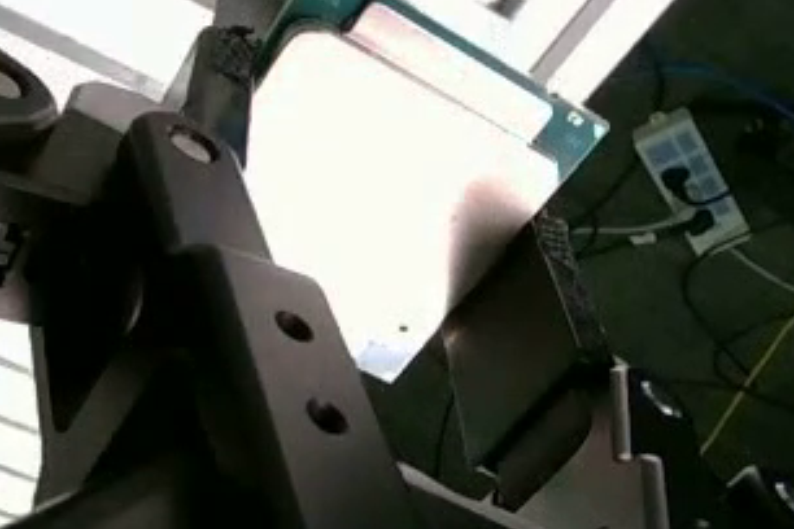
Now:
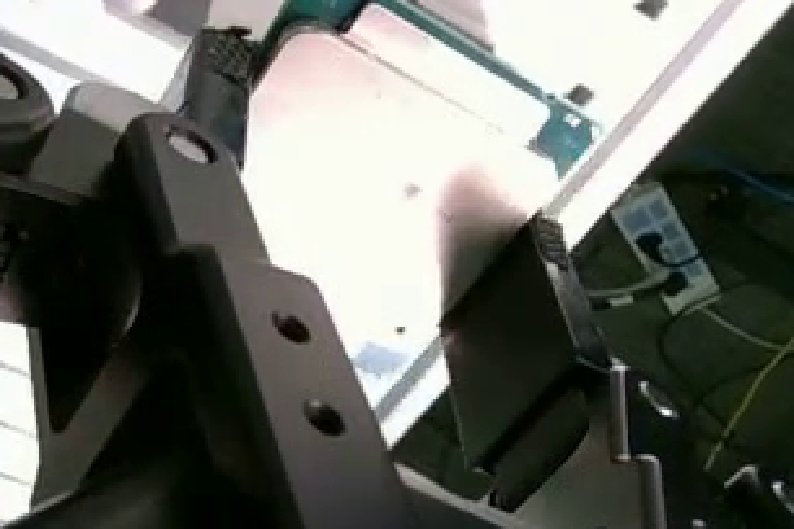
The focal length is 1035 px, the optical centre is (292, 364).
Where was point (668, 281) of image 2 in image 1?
[693, 220]
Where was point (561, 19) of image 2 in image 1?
out of view
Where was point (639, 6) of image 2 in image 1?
out of view
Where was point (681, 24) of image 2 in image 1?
out of view
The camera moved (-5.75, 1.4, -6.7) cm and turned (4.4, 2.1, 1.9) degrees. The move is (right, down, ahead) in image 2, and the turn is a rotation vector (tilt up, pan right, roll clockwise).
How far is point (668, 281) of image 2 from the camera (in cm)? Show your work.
In image 1: (693, 220)
Lens distortion: small
With the camera's turn undone = (693, 220) rotated by (-4.4, -2.1, -1.9) degrees = (643, 289)
Parallax in x = 643 - 668 = -25 px
Pixels from centre = 643 - 292 = 351 px
Depth = (focal length · move right - pixels from centre · move ahead) / parallax = (1035 · (-5.75) - 351 · (-6.7)) / (-25) = (-5951.25 - (-2351.7)) / (-25) = -3599.55 / (-25) = 144.0 cm
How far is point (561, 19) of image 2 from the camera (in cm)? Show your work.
In image 1: out of view, so can't triangulate
Estimated depth ≈ 35.9 cm
